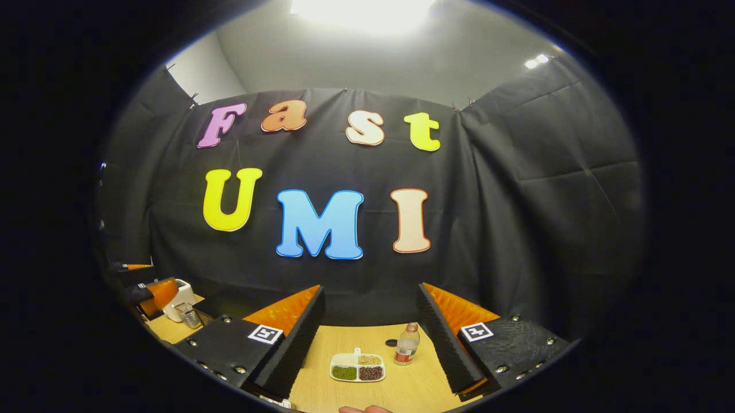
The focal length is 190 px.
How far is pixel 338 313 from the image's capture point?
60.0cm

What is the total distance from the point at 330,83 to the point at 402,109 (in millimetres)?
512

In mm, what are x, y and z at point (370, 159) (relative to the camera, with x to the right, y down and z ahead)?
(5, -236, 720)

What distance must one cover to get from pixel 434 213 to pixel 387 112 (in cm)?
60.1

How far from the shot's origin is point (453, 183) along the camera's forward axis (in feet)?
2.510

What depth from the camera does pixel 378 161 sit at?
724 mm

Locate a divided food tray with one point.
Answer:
(357,367)

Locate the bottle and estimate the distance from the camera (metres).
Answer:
(406,345), 0.340 metres

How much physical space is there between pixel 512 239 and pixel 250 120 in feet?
4.237

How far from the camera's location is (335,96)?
0.759 m

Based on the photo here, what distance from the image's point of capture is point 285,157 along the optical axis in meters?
0.661

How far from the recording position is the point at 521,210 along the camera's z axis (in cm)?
53.7

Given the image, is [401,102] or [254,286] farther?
[401,102]

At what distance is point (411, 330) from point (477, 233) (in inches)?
21.40

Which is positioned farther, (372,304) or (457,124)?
(457,124)

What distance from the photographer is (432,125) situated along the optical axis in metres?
0.820

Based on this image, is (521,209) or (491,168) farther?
(491,168)

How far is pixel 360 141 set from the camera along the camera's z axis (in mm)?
724

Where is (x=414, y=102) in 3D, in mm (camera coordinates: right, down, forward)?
(259, -697, 849)
